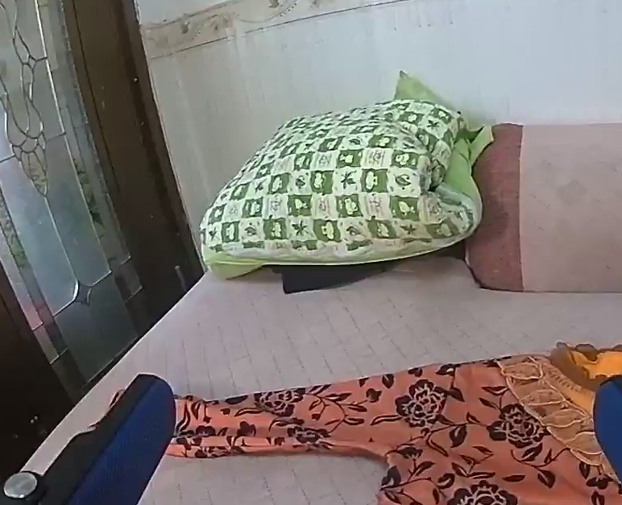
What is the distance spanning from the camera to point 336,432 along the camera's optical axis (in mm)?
536

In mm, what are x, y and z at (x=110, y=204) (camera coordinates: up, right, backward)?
(124, -544, -1259)

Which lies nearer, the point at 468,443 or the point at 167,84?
the point at 468,443

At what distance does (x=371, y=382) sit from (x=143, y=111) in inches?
42.07

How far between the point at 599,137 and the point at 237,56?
0.936 metres

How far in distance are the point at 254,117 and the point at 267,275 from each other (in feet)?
1.768

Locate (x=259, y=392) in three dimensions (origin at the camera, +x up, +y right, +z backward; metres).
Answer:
(-0.197, -0.076, -0.681)

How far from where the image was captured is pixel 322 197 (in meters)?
0.800

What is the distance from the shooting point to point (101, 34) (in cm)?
117.1

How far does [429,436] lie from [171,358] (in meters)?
0.469

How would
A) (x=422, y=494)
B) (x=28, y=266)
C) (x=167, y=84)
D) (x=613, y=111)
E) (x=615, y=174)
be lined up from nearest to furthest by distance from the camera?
(x=422, y=494) < (x=615, y=174) < (x=613, y=111) < (x=28, y=266) < (x=167, y=84)

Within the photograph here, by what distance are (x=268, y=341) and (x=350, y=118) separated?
43.5cm

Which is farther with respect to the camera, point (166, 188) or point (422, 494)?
point (166, 188)

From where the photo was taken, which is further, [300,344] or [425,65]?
[425,65]

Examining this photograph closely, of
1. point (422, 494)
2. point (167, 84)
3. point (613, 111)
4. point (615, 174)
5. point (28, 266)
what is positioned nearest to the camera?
point (422, 494)

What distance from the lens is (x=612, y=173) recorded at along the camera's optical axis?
2.354 ft

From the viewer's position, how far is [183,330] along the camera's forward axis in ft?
2.847

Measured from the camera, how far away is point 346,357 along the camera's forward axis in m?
0.718

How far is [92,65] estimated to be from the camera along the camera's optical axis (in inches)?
45.67

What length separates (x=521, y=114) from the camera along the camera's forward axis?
988 mm

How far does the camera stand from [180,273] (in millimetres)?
1477

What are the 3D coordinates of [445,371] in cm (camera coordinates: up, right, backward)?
(-15.0, 16.5, -58.9)

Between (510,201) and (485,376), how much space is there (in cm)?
35.1
